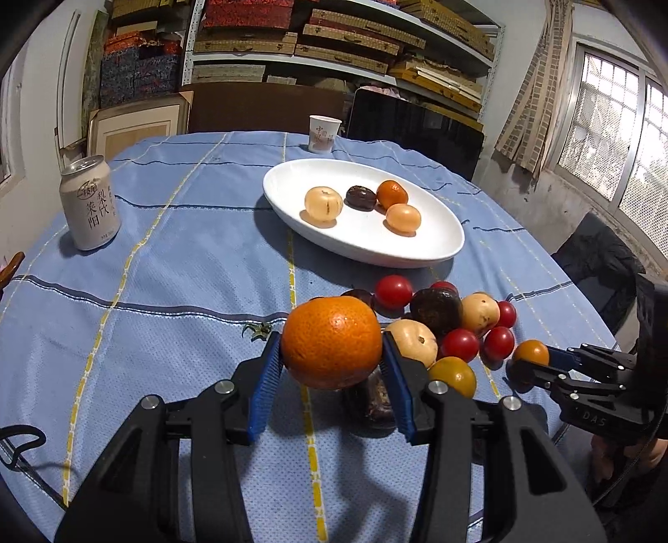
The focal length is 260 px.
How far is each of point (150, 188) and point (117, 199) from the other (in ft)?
0.185

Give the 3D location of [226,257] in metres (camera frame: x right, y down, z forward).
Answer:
(-0.094, -0.017, 0.221)

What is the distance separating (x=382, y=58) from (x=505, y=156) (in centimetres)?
103.6

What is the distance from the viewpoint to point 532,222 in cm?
121.2

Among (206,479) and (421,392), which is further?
(421,392)

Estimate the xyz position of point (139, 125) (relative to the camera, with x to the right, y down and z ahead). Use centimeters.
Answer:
(-97.6, -76.6, 87.5)

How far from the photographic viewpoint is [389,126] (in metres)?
1.244

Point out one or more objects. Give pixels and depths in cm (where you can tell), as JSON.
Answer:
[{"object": "blue woven counter", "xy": [175, 267], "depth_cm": 19.6}, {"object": "dimpled round orange", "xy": [332, 341], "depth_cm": 9.8}, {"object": "glossy oval plate", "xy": [443, 247]}]

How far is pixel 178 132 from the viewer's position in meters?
0.982

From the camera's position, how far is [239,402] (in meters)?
0.069

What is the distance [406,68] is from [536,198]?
3.639 ft

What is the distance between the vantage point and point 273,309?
0.187 m

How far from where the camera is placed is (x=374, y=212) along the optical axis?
33.1 centimetres

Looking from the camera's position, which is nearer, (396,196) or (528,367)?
(528,367)

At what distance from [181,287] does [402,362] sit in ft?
0.569

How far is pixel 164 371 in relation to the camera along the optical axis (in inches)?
5.10

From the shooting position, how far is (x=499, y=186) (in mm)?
1424

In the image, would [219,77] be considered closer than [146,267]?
No
